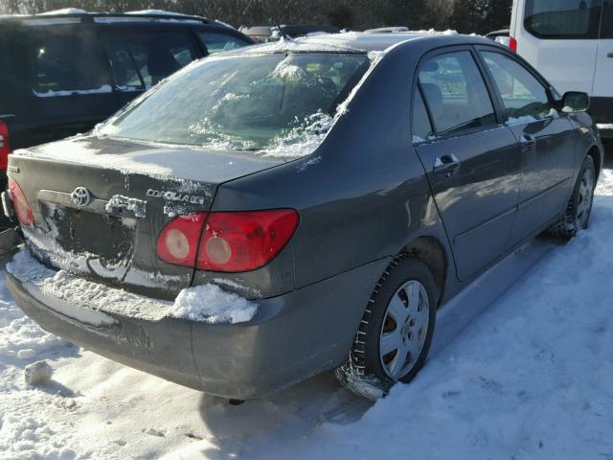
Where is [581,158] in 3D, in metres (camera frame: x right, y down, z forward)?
(2.14, -0.55, 4.85)

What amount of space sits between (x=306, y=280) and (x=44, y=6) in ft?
81.7

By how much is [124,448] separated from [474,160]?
2.20 metres

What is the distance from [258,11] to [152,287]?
26437 millimetres

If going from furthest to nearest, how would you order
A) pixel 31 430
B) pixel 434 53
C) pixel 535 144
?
1. pixel 535 144
2. pixel 434 53
3. pixel 31 430

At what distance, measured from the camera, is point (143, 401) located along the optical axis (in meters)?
2.98

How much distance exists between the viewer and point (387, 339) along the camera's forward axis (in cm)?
286

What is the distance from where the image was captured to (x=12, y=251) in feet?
15.3

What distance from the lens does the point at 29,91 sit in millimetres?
4594

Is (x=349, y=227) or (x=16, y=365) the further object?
(x=16, y=365)

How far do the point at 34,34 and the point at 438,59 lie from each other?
3.12 metres

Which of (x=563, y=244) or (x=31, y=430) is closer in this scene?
(x=31, y=430)

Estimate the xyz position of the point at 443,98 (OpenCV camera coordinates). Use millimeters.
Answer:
(720, -690, 3271)

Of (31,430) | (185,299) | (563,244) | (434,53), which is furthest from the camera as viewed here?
(563,244)

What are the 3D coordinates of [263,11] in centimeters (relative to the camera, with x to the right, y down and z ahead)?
(-185, -949, 2709)

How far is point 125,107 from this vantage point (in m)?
3.55

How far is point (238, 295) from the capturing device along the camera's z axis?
7.36ft

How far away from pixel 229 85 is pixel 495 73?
1710mm

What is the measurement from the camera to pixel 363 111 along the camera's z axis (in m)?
2.73

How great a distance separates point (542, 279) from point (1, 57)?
4.09m

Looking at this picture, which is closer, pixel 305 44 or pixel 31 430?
pixel 31 430

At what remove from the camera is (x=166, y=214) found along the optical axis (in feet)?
7.51

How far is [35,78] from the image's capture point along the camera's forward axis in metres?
4.66
